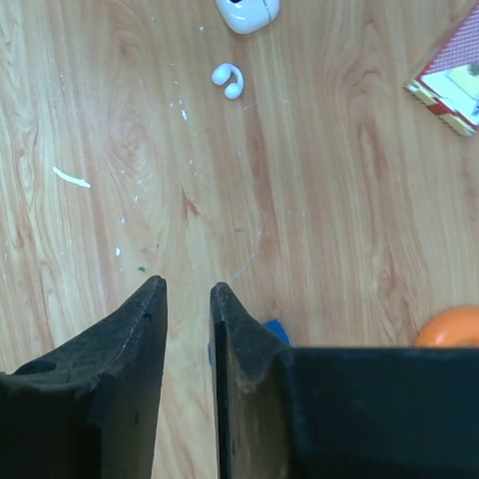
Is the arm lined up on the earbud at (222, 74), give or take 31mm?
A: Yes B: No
B
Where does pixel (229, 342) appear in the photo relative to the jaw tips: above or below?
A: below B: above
A
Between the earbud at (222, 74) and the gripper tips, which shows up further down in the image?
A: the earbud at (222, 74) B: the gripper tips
B
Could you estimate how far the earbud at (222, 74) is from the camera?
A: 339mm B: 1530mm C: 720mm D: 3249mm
A
